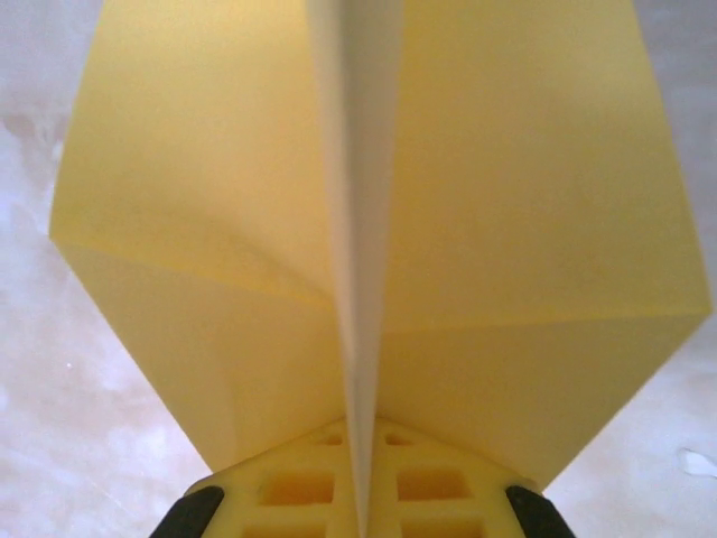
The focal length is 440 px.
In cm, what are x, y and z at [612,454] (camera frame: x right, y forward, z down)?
(7.0, 12.1, 5.0)

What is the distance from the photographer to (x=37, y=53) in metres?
0.116

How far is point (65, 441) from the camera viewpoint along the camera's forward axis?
148mm

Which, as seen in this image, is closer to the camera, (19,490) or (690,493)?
(690,493)

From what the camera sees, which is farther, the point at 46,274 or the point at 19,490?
the point at 19,490

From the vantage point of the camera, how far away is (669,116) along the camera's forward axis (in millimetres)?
99

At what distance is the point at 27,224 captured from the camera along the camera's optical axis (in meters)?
0.130

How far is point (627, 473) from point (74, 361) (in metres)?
0.169

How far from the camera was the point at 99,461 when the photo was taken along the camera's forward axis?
0.484ft

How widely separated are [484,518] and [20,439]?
164 millimetres

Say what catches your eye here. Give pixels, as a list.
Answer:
- paper plane [202,203]

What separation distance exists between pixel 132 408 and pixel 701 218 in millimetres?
168

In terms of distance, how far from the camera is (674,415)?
11.5 centimetres

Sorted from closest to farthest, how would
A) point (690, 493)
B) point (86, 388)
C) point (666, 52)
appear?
1. point (666, 52)
2. point (690, 493)
3. point (86, 388)

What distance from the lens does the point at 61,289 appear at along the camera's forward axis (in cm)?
13.3

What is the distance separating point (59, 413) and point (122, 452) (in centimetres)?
2.5

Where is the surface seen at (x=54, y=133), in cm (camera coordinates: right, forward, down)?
(-8.5, 12.1, -3.9)

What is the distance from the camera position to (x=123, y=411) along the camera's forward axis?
0.141 m
